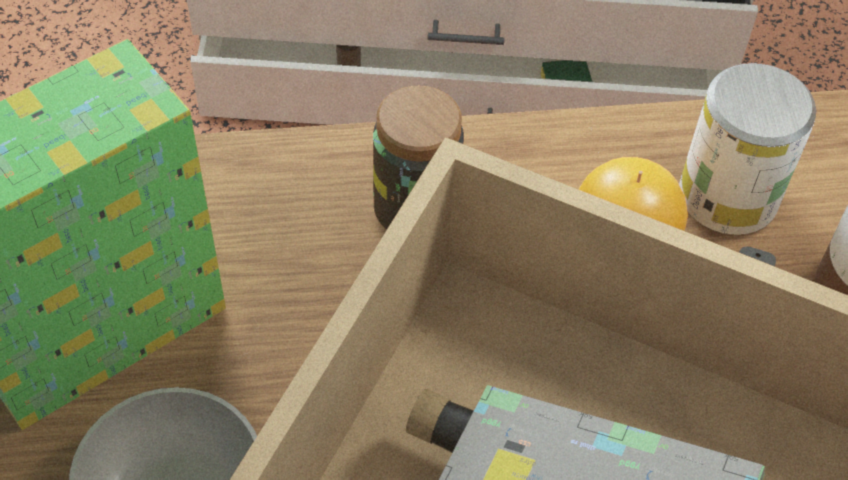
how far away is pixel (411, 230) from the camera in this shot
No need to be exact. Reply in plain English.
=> Along the camera's viewing axis, pixel (411, 230) is 31in out.
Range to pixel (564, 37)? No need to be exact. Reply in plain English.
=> In this image, the depth of pixel (564, 37) is roughly 73in.
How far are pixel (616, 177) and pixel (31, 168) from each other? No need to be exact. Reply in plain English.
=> A straight line from pixel (616, 177) to pixel (31, 168) would be 15in long.
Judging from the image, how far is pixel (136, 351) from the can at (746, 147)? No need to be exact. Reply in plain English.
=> Pixel (136, 351) and the can at (746, 147) are 17in apart.
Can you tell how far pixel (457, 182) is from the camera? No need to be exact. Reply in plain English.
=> From the lens, pixel (457, 182) is about 33in away.
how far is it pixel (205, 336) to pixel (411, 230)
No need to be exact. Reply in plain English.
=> The 3D distance between pixel (205, 336) and pixel (411, 230) comes to 7in.
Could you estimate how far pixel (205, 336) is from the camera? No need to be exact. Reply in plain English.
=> The image puts pixel (205, 336) at a depth of 35in.
